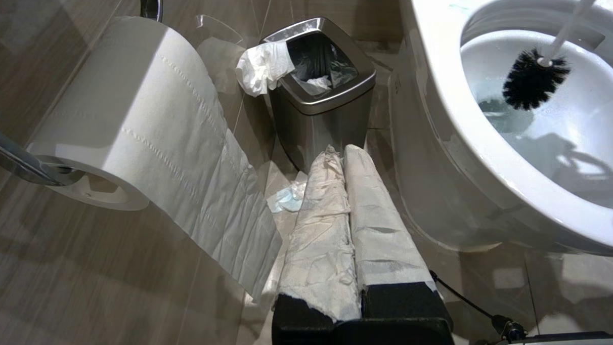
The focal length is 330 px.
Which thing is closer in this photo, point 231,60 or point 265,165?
point 231,60

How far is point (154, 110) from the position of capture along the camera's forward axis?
7.46 inches

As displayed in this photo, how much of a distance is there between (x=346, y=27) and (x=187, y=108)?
1.002 m

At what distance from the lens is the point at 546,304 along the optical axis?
668 mm

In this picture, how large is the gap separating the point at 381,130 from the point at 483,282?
0.475m

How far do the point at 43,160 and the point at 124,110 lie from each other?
0.045 meters

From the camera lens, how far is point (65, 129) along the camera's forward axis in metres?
0.167

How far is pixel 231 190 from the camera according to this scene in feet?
0.992

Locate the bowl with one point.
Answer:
[441, 117]

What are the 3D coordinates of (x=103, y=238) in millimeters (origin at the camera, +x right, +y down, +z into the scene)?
(-186, 60, 301)

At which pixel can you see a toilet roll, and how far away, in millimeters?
(127,121), 176 millimeters

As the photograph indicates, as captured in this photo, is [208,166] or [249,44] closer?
[208,166]

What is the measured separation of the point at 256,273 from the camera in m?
0.427

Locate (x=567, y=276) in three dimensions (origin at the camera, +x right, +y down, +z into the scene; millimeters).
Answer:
(565, 226, 694)

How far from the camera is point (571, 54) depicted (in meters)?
0.564

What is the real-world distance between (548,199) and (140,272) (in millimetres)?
448

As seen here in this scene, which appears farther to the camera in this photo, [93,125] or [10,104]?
[10,104]

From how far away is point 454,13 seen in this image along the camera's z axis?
0.511 m

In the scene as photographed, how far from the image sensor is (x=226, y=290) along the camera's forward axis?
2.030 ft
